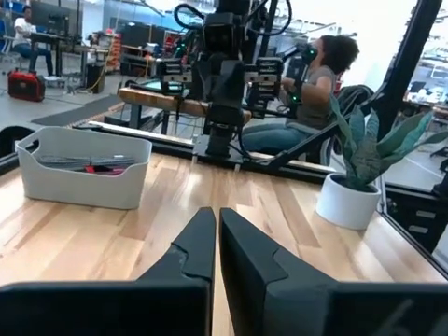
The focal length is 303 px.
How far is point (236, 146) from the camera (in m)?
0.796
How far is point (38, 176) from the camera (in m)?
0.445
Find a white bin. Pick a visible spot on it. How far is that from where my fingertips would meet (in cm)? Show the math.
Where the fingertips would meet: pixel (224, 223), depth ~ 11.0 cm
White bin: pixel (86, 185), depth ~ 44.9 cm
Forward = object depth - fingertip depth = 44.9 - 11.0 = 33.9 cm
Right of the fingertips ~ -17.4 cm
Down from the fingertips ~ 0.3 cm
Total distance = sqrt(forward**2 + right**2 + down**2) = sqrt(33.9**2 + (-17.4)**2 + 0.3**2) = 38.1 cm
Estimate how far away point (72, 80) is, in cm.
523.5
